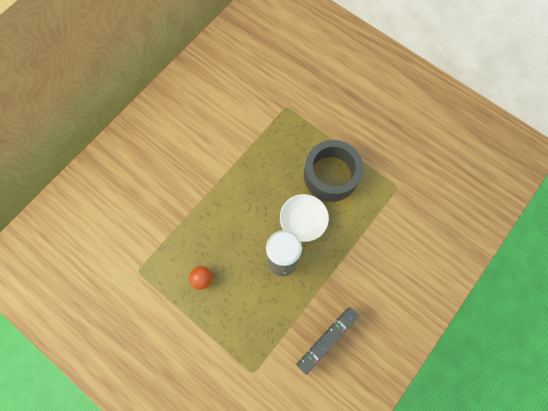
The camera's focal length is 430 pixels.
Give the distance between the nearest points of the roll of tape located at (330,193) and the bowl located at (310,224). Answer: 0.009 m
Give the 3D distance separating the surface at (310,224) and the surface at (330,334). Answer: 0.197 m
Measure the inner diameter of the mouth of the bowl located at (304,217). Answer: 0.083 m
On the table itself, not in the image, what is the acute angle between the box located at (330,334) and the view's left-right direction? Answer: 45°
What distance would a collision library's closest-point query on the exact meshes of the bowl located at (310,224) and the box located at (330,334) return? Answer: 0.128 m
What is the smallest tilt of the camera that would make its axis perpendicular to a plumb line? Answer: 73°
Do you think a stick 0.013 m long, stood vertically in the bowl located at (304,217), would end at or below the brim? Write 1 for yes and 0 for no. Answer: 1
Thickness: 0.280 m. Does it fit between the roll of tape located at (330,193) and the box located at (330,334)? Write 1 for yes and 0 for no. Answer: 0
